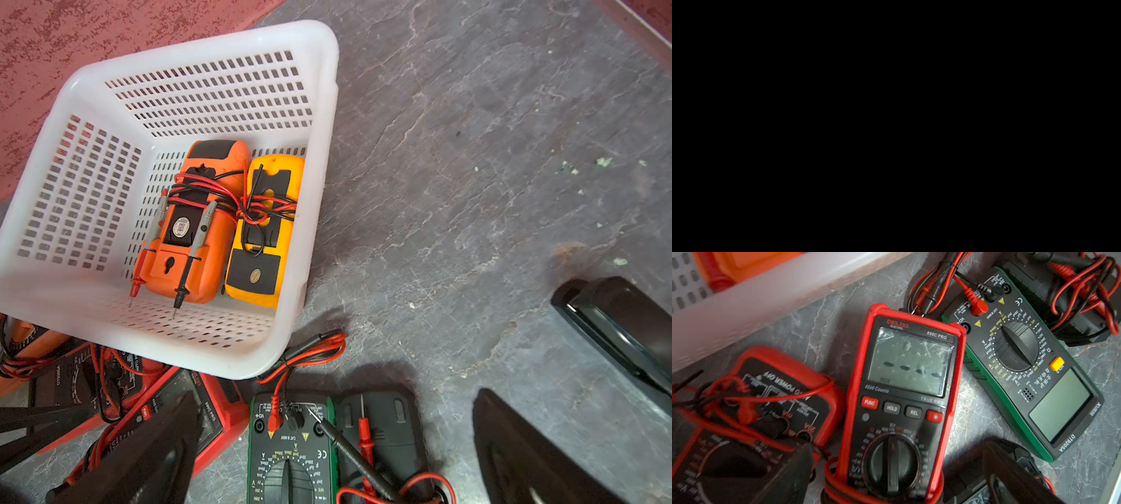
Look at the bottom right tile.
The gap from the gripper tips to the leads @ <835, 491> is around 2.2 in.
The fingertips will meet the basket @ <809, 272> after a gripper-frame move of 1.3 in to the left, 3.3 in up and 0.4 in forward.
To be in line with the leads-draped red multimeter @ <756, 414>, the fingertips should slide 3.7 in to the left.
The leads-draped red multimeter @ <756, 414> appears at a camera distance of 4.7 in.
